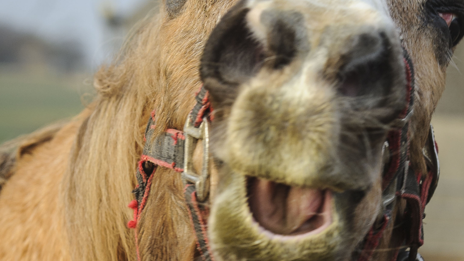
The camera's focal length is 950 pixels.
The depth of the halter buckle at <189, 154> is 0.707 metres.
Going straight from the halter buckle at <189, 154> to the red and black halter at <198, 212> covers 0.046 metres.
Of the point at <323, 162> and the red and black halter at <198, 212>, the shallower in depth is the point at <323, 162>.
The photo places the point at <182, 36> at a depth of 0.767 metres.
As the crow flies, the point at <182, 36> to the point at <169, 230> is 0.156 metres.
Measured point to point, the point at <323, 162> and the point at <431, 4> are 0.257 metres apart.
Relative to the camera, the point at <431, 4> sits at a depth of 0.788 metres.
